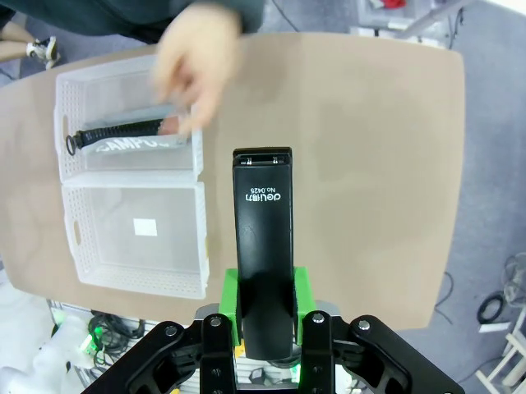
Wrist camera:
Query: Quick one: is the stapler near (x=263, y=230) under 1 cm wide?
Result: no
Query: Tell me the distance between the camera and the larger basket near (x=77, y=239). Answer in cm.
Result: 55
Query: Which of the smaller basket near (x=62, y=107) and the stapler near (x=263, y=230) is the camera farther from?
Result: smaller basket
